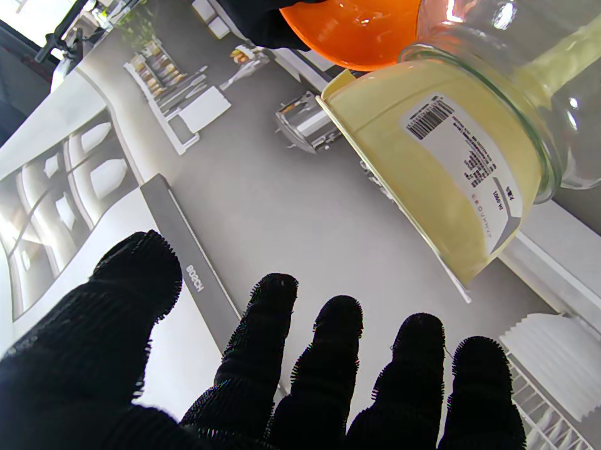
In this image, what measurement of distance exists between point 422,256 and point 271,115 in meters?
0.365

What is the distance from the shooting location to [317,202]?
53.6 centimetres

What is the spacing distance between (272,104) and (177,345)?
0.446 meters

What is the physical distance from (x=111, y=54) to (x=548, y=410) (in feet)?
3.620

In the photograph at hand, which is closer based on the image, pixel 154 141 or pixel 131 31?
pixel 154 141

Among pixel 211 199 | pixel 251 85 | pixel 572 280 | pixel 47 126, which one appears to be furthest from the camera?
pixel 47 126

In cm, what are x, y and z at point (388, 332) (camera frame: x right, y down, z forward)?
(11.3, 13.9, 43.7)

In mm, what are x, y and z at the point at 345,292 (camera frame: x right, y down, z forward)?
(62, 93, 471)

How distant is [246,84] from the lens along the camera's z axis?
68.4 centimetres

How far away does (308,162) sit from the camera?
57.0cm

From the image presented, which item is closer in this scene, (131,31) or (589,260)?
(589,260)

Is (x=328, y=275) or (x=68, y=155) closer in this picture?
(x=328, y=275)

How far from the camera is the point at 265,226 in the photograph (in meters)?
0.542

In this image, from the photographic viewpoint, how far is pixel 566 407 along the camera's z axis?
0.360 m

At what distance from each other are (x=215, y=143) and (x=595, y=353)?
24.50 inches

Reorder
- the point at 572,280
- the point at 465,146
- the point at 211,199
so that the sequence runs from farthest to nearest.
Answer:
the point at 211,199 → the point at 572,280 → the point at 465,146

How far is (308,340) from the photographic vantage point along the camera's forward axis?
0.460 m

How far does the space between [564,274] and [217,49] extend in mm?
753

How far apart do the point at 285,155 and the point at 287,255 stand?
7.01 inches

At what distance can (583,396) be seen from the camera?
360 mm

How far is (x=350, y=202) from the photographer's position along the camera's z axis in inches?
20.56

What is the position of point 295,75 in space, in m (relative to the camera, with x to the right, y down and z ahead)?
(-0.009, -0.283, 0.660)

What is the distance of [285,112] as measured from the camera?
62.3 cm
